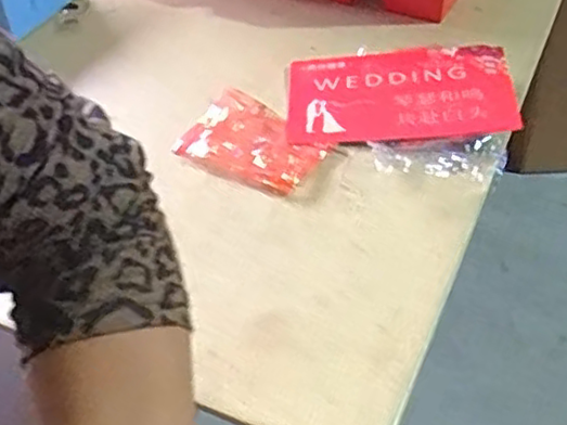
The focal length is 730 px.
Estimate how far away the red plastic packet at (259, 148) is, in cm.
99.7
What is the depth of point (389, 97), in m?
1.058
